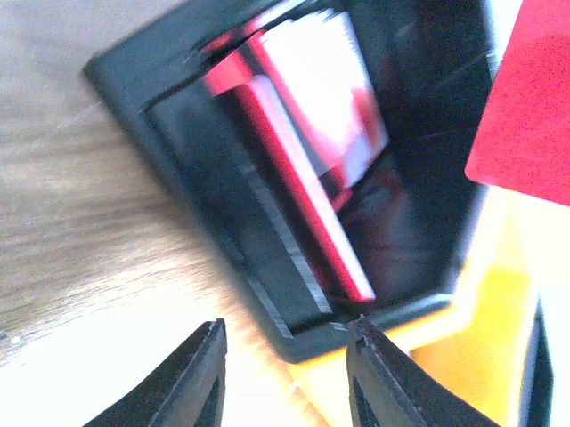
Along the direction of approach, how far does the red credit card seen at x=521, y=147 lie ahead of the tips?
3.4 cm
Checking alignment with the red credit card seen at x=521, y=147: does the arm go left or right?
Right
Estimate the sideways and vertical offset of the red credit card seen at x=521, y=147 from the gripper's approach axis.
Right 7.2 cm; up 4.6 cm
